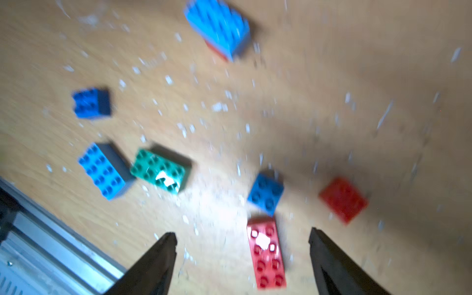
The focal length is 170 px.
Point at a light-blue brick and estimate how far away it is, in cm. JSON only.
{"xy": [217, 22], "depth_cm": 16.7}
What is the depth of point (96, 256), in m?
0.221
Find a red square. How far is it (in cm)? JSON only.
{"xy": [341, 196], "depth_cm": 16.7}
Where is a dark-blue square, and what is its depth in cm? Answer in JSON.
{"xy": [264, 196], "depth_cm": 17.7}
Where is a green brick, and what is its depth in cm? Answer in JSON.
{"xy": [166, 174], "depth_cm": 19.1}
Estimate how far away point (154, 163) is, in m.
0.192
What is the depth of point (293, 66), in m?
0.193
